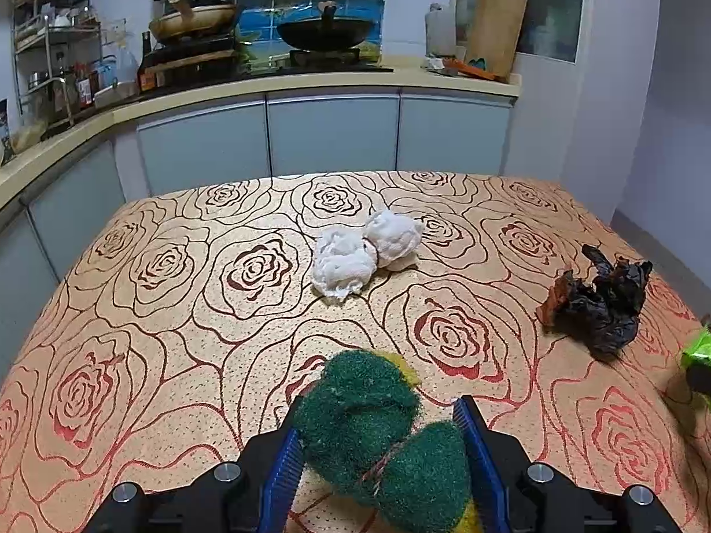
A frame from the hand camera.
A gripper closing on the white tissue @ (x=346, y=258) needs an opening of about 4.5 cm.
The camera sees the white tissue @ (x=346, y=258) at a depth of 25.1 cm.
